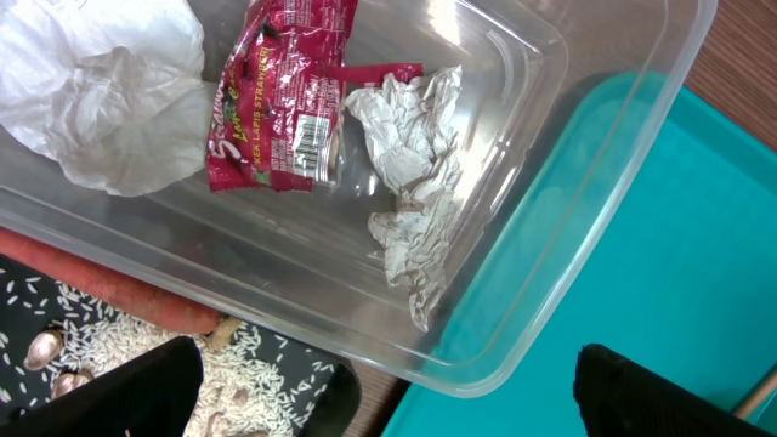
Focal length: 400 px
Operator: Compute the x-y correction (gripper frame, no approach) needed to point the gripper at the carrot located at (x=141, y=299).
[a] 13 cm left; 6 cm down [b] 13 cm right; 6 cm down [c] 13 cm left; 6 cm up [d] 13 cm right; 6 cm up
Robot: [a] 13 cm left; 6 cm down
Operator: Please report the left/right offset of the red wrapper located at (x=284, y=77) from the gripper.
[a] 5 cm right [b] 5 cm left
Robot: [b] 5 cm left
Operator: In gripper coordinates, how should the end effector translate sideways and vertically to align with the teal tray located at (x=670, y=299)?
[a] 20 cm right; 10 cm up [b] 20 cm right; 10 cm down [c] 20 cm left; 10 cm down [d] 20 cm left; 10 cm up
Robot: [b] 20 cm right; 10 cm down
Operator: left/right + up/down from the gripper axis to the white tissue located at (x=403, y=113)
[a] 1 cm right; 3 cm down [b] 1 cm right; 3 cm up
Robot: [b] 1 cm right; 3 cm up
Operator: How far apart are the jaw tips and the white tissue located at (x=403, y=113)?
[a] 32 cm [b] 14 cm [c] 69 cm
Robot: [b] 14 cm
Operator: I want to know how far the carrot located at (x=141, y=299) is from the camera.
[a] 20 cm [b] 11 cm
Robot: [a] 20 cm
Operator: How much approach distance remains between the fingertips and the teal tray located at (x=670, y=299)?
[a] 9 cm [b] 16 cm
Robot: [b] 16 cm
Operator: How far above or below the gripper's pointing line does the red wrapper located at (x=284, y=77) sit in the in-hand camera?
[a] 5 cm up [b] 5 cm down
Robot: [a] 5 cm up
